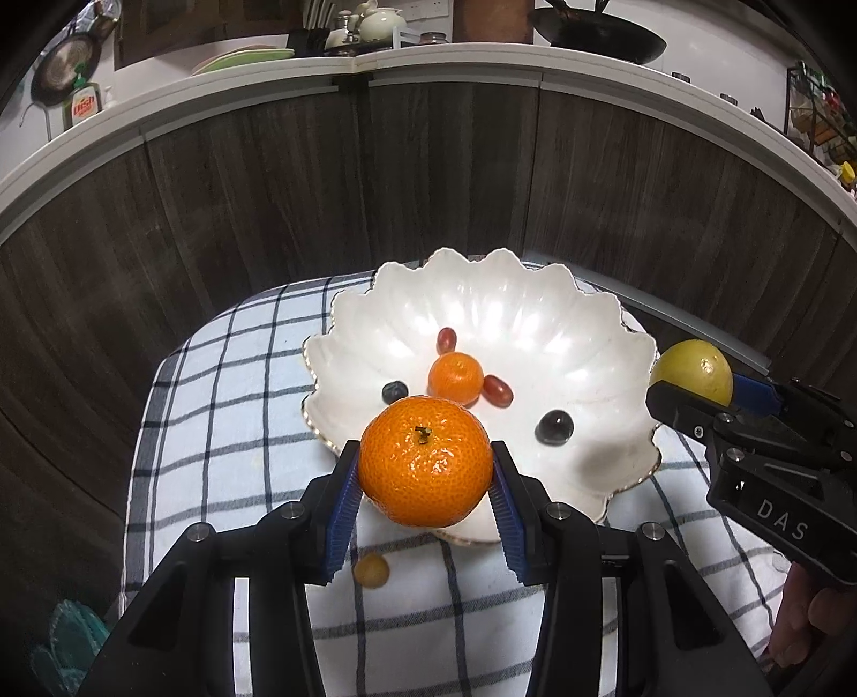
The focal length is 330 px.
which way does the scalloped white bowl at pixel column 561, row 345 move in the image to get to the small mandarin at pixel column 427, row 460, up or down?

down

one word, left or right: which side of the checked cloth at pixel column 227, row 446 is the small mandarin on in the picture?

right

What is the depth of the small mandarin relative to the checked cloth at pixel column 227, row 446, as seen from the camera: closer or farther?

closer

